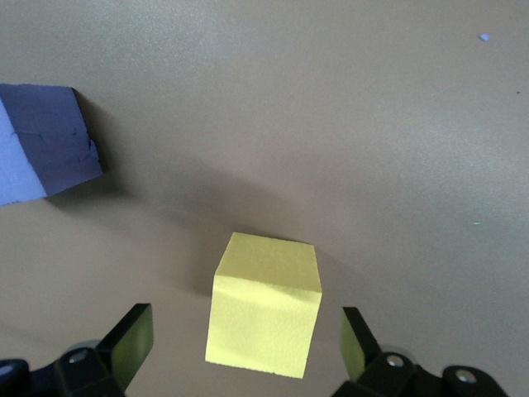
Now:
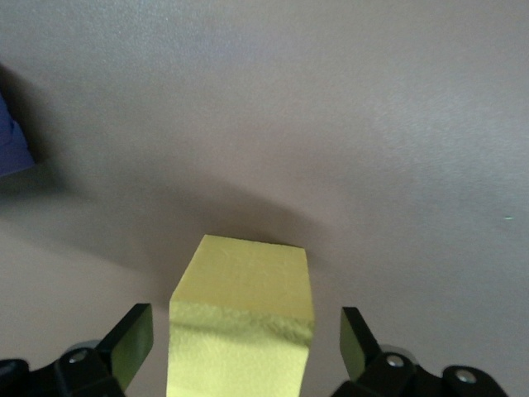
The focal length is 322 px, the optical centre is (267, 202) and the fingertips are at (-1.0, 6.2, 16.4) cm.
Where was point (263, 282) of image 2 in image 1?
[281, 266]
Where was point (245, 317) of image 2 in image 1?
[269, 289]
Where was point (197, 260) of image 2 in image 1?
[230, 249]
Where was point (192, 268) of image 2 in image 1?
[227, 255]
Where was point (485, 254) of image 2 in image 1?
[459, 252]
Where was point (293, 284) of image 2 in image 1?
[305, 269]
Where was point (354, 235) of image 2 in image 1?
[353, 235]
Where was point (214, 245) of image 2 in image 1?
[242, 239]
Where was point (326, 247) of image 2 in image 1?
[330, 244]
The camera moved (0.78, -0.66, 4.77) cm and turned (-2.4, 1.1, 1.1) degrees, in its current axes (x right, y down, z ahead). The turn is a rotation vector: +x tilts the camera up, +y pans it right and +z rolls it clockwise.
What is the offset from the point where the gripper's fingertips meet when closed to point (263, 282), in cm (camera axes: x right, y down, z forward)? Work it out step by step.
Same point in image 1: (281, 266)
Lens distortion: small
Without the rotation = (281, 266) rotated by (2.4, -1.1, -1.1) degrees = (276, 252)
Parallax in y = 252 − 282 = -30 px
Pixels from centre = 252 − 202 = 50 px
Depth = (focal length × move down − pixels from centre × move ahead) ÷ parallax = (322 × (-0.66) − 50 × 4.77) ÷ (-30) = (-212.52 − 238.5) ÷ (-30) = -451.02 ÷ (-30) = 15.0 cm
Right of the camera = (x − centre x) × depth ÷ focal length = (263 − 267) × 15.0 ÷ 322 = -0.2 cm
Down from the camera = (y − centre y) × depth ÷ focal length = (282 − 202) × 15.0 ÷ 322 = 3.7 cm
From the fingertips = (right, down, depth) − fingertips = (-0.2, 3.7, 15.0) − (-1.0, 6.2, 16.4) = (0.8, -2.5, -1.4) cm
Is that point where the fingertips would close? no
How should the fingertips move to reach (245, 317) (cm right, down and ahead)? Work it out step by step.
Same point in image 1: (269, 289)
Lens distortion: small
Without the rotation = (269, 289) rotated by (2.4, -1.1, -1.1) degrees = (264, 275)
Parallax in y = 275 − 317 = -42 px
Pixels from centre = 275 − 202 = 73 px
Depth = (focal length × move down − pixels from centre × move ahead) ÷ parallax = (322 × (-0.66) − 73 × 4.77) ÷ (-42) = (-212.52 − 348.21) ÷ (-42) = -560.73 ÷ (-42) = 13.4 cm
Right of the camera = (x − centre x) × depth ÷ focal length = (245 − 267) × 13.4 ÷ 322 = -0.9 cm
Down from the camera = (y − centre y) × depth ÷ focal length = (317 − 202) × 13.4 ÷ 322 = 4.8 cm
From the fingertips = (right, down, depth) − fingertips = (-0.9, 4.8, 13.4) − (-1.0, 6.2, 16.4) = (0.1, -1.4, -3.0) cm
Is that point where the fingertips would close? maybe
